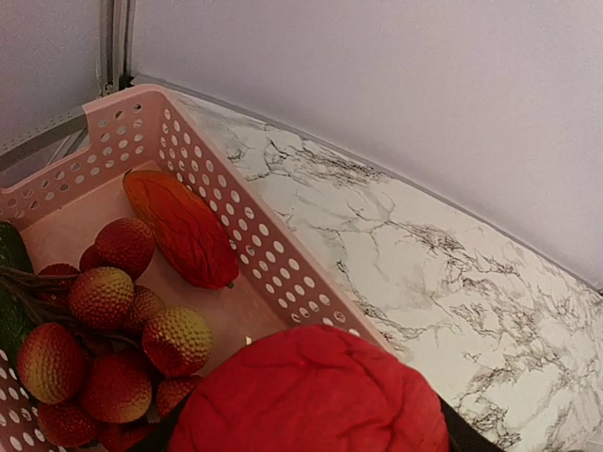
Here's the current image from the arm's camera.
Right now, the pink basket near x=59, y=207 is 25 centimeters from the gripper tips.
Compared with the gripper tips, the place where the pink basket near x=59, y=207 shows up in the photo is higher.
